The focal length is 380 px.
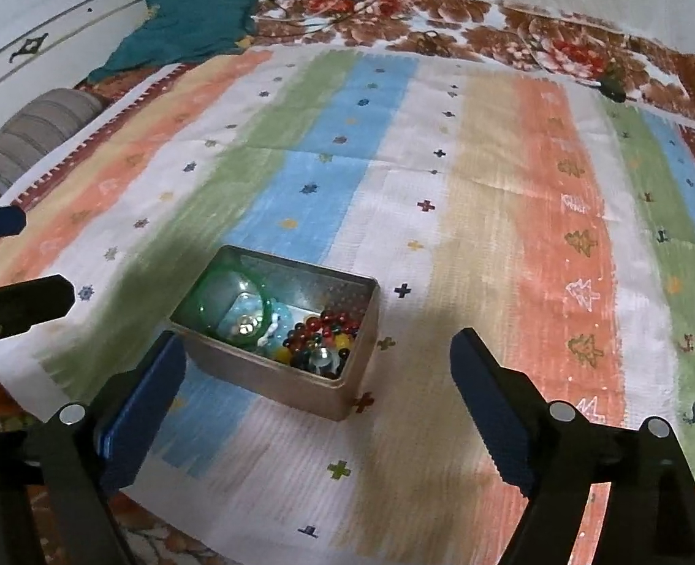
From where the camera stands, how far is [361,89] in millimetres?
598

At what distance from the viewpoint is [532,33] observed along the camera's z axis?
688 mm

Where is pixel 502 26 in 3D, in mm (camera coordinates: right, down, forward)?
(400, -613, 715)

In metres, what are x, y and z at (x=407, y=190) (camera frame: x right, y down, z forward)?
(0.071, -0.106, 0.428)

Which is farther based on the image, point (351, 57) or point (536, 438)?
point (351, 57)

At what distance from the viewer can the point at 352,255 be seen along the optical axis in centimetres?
38.2

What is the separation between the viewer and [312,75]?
0.649 metres

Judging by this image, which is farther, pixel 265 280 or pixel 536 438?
pixel 265 280

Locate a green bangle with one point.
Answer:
(210, 294)

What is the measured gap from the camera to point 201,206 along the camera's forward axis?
0.437m

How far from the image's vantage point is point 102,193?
0.472 metres

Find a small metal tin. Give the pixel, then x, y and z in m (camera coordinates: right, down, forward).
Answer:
(264, 381), at (-0.060, 0.074, 0.266)

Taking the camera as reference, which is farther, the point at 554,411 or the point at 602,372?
the point at 602,372

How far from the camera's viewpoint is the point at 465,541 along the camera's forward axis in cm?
20.9

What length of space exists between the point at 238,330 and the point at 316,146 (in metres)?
0.296

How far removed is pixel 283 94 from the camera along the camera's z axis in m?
0.605

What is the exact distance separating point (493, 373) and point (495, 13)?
0.999 m

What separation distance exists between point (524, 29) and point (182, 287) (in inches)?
36.62

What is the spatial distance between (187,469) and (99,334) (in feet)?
0.601
